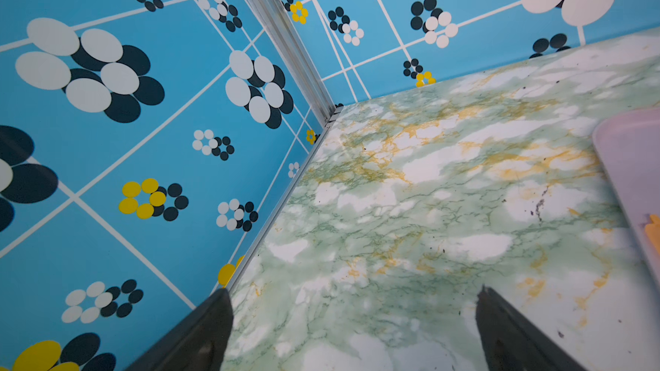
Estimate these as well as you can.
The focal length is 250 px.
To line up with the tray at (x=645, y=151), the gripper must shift right.
